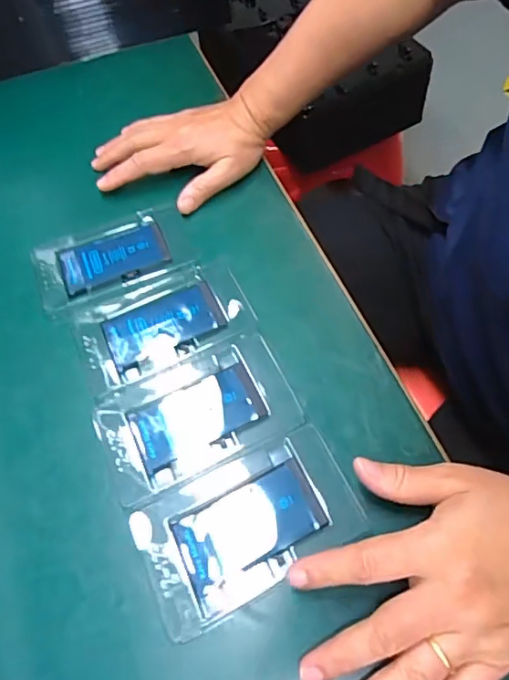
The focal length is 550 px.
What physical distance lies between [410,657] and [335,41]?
0.41 meters

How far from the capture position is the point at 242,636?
1.081 feet

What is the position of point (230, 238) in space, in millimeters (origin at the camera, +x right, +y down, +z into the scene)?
(-20, -90, 456)

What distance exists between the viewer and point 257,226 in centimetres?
46.1

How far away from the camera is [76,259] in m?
0.45

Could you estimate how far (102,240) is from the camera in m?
0.46

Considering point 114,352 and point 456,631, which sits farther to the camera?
point 114,352

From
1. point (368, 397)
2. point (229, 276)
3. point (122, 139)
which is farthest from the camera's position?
point (122, 139)

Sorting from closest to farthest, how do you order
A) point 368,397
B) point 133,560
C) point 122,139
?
point 133,560, point 368,397, point 122,139

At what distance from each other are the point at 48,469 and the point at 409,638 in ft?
0.76

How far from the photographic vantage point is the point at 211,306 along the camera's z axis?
1.394 ft

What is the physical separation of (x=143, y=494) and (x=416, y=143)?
786 mm

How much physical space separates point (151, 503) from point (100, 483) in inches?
1.41

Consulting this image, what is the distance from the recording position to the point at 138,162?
46.9cm

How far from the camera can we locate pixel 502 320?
1.051 feet

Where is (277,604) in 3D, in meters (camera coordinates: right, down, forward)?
(0.014, 0.143, 0.334)

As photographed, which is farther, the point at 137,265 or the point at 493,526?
the point at 137,265

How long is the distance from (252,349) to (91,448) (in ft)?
0.41

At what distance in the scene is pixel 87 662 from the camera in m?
0.33

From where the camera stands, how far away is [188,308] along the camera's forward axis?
0.42 meters

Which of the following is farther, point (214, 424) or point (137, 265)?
point (137, 265)

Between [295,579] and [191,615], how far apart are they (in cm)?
6.4

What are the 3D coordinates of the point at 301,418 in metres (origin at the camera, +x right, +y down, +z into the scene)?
(0.032, 0.048, 0.380)
